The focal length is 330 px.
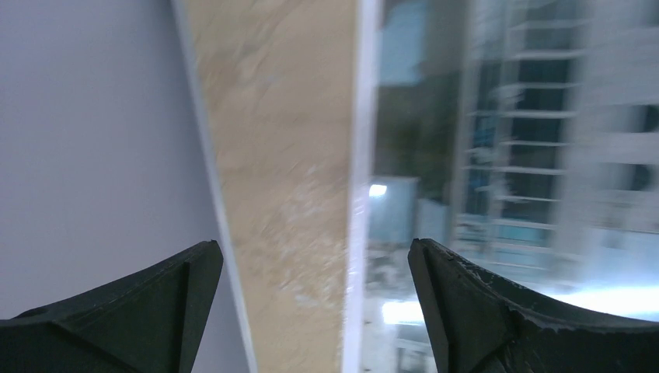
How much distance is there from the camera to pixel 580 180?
211mm

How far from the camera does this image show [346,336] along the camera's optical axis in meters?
0.28

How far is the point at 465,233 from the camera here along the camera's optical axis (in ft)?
0.77

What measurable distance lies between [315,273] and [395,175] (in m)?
0.10

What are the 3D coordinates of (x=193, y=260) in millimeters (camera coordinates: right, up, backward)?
(-50, -25, -117)

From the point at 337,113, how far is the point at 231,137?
96 mm

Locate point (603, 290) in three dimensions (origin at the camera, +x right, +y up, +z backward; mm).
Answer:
(176, -66, -216)

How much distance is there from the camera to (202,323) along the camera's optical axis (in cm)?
12.5

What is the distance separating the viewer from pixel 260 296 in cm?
29.6

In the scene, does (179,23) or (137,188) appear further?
(179,23)

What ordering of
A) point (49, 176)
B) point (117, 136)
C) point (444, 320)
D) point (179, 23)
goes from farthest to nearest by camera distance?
point (179, 23) → point (117, 136) → point (49, 176) → point (444, 320)

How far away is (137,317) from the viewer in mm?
84

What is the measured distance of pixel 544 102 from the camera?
21.1cm

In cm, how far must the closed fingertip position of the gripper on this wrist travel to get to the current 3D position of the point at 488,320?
8.2

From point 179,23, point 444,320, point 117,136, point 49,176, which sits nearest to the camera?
point 444,320

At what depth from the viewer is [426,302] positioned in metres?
0.13

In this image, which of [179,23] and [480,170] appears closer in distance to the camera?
[480,170]

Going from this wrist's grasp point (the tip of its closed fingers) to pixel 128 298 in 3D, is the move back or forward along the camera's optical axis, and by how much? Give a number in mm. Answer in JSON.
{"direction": "back", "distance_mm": 67}

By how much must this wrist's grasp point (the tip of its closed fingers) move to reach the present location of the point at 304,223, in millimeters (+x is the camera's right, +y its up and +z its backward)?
(-17, -3, -125)

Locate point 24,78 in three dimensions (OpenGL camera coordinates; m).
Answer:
(-0.185, 0.067, -0.198)

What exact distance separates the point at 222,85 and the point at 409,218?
0.19 meters

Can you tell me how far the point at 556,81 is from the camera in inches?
8.15

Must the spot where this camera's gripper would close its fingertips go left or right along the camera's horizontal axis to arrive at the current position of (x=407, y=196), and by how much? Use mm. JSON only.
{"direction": "right", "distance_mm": 61}

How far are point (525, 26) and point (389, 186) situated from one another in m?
0.13

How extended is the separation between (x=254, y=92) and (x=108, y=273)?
171mm

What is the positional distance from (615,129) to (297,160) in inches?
8.35

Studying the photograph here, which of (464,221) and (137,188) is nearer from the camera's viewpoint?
(464,221)
